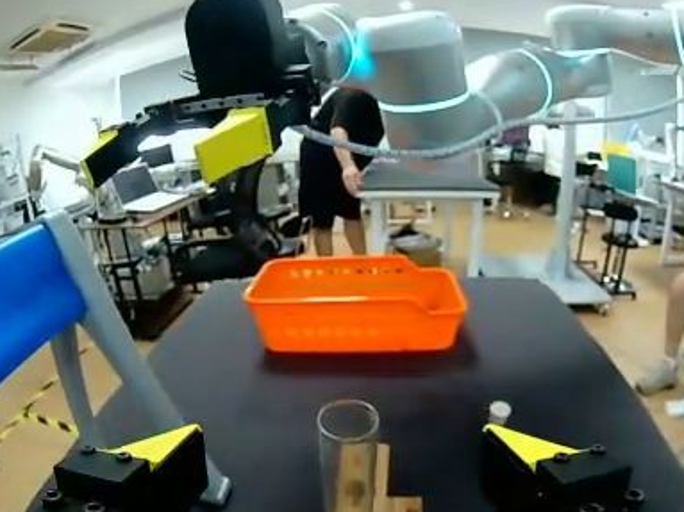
From this vantage point, how far off is the spot at pixel [445, 373], in metres?
0.45 m
As seen in the photo, which lies farther from the camera: the spot at pixel [58, 109] or the spot at pixel [266, 498]?
the spot at pixel [58, 109]
Tell me how far it is between the spot at pixel [266, 498] and the spot at pixel [58, 109]. Use metres.
5.97 m
Estimate the camera's range to the spot at pixel [465, 211]. Use metres.
4.37 m
